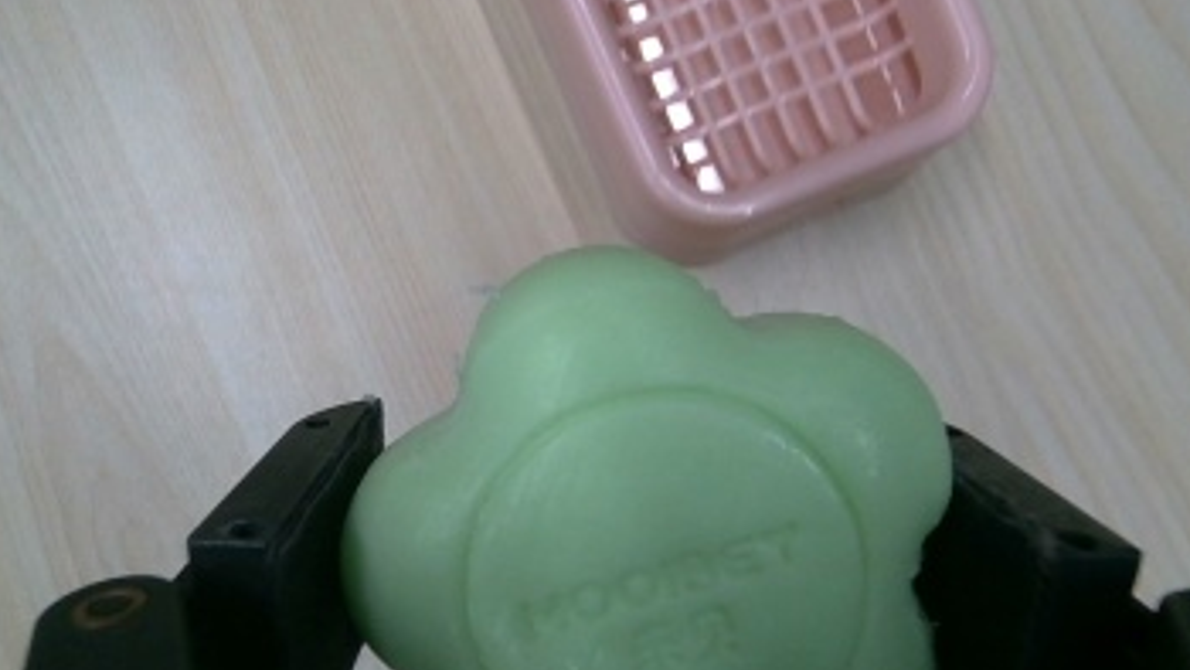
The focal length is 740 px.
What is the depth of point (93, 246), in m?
0.188
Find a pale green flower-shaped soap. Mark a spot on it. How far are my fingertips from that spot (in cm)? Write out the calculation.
Where the fingertips would meet: pixel (604, 437), depth ≈ 11.2 cm
Pale green flower-shaped soap: pixel (634, 539), depth ≈ 6.6 cm
Ahead = object depth - fingertip depth = 6.6 - 11.2 = -4.6 cm
Right of the fingertips ≈ -0.1 cm
Down from the fingertips ≈ 0.6 cm
Distance = sqrt(ahead^2 + right^2 + down^2) = sqrt((-4.6)^2 + (-0.1)^2 + 0.6^2) = 4.6 cm
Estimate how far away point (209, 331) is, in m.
0.187
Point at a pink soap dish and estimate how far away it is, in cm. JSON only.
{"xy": [766, 96], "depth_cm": 17.6}
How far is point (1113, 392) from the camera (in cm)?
19.2
